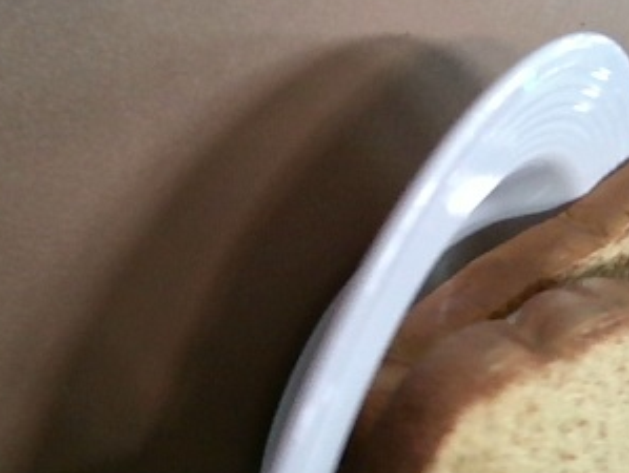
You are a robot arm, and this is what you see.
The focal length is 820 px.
<question>Given 40 cm, is the top slice @ <594, 471> nearer the camera than that?</question>
<answer>Yes.</answer>
<question>Has the surface at <312, 87> got more than 6.9 cm of space between it and the camera?</question>
<answer>Yes.</answer>
<question>Estimate how far from the lens the surface at <386, 112> is.</question>
<answer>19.1 cm.</answer>
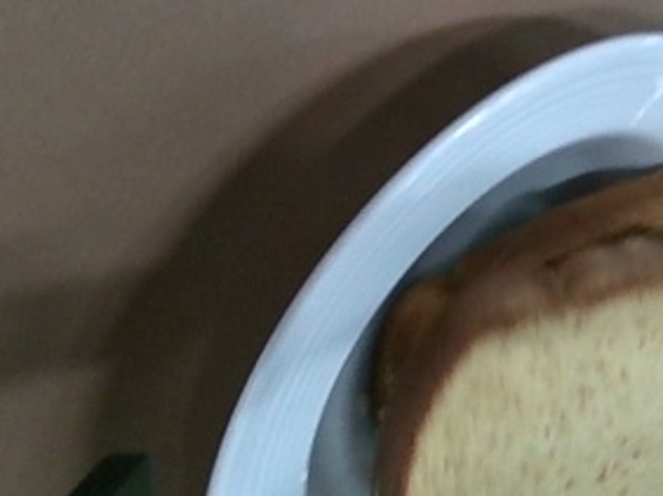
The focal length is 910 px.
<question>Given 20 cm, is the surface at <645, 15> nearer the camera than that?</question>
<answer>No.</answer>
<question>Has the plate @ <285, 464> got more than 40 cm of space between it and the camera?</question>
<answer>No.</answer>
<question>Estimate how far from the lens the surface at <3, 62> is.</question>
<answer>17.0 cm.</answer>
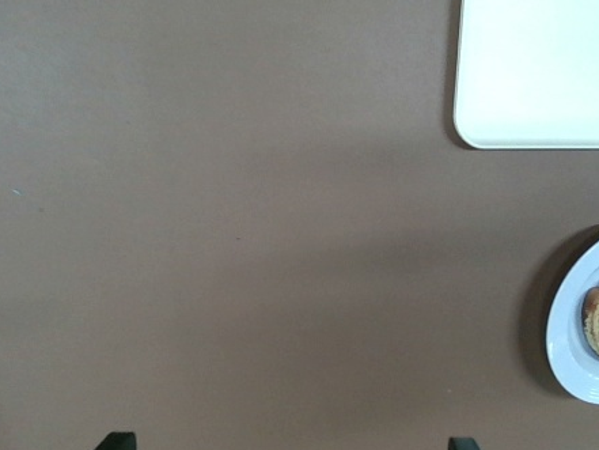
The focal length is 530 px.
<question>Given 91 cm, is the surface at <201, 216> nearer the camera than that?</question>
<answer>Yes.</answer>
<question>Has the surface at <347, 31> got more than 21 cm of space between it and the camera?</question>
<answer>Yes.</answer>
<question>Estimate how far from the lens the surface at <243, 282> is.</question>
<answer>51.0 cm.</answer>
